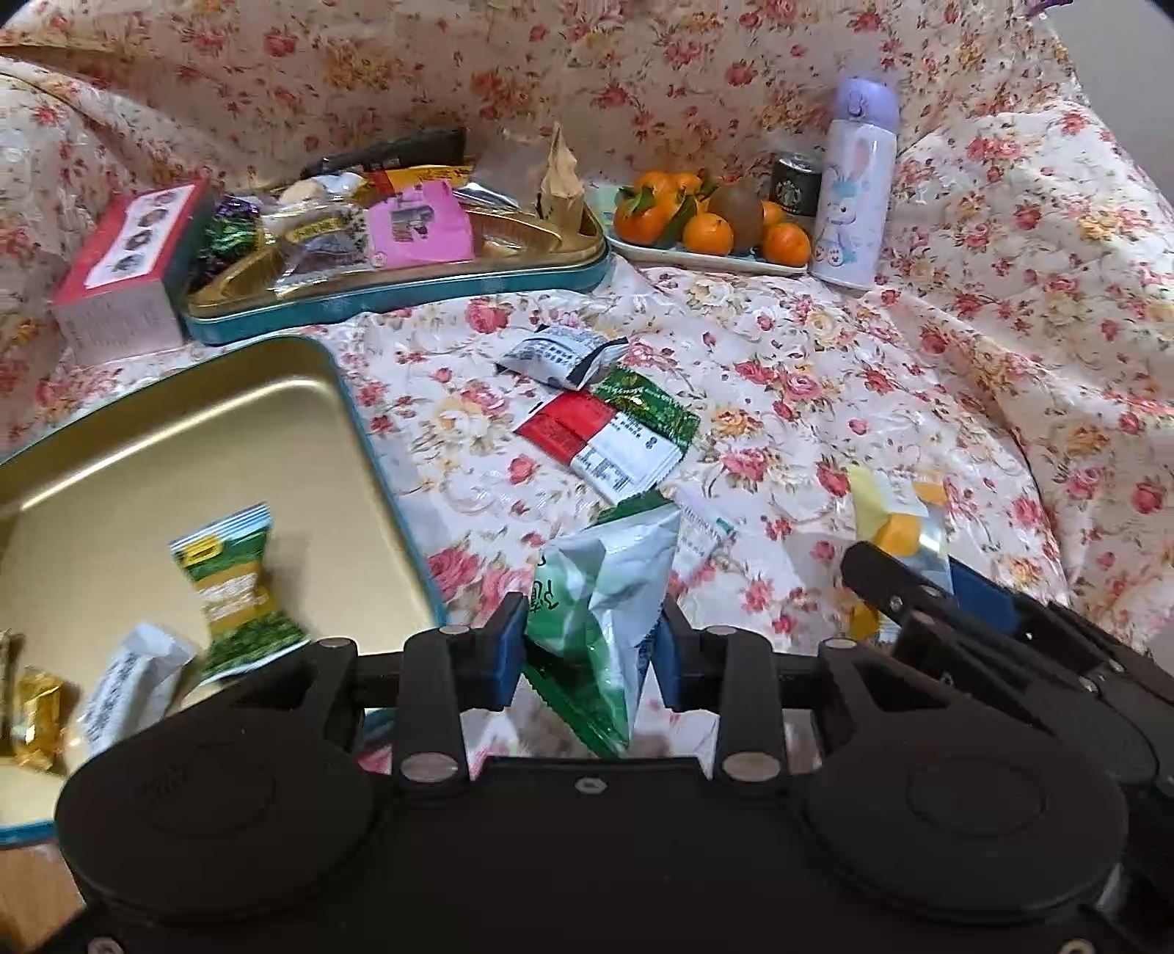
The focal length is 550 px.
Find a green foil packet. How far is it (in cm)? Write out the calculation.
Position in the image: (646, 404)
Opposite edges: (604, 378), (696, 433)
Size in the image = √((696 - 604)² + (433 - 378)²) = 107 px
True size ≈ 5.9 cm
Depth = focal length · true size / size in the image = 550 · 5.9 / 107 = 30.3 cm
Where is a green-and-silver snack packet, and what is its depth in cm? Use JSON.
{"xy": [608, 579], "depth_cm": 12.1}
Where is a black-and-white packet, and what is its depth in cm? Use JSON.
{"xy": [557, 352], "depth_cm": 28.8}
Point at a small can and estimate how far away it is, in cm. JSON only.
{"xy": [795, 183], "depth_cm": 43.0}
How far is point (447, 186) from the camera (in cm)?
33.6
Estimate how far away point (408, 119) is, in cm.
38.1
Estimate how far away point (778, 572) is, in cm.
25.1
